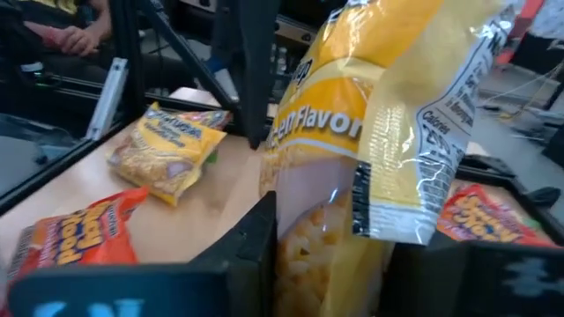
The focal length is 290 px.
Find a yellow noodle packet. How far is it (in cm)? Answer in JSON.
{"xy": [157, 158], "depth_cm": 37.0}
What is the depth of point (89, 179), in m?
0.381
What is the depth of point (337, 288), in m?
0.066
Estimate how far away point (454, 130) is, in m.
0.064
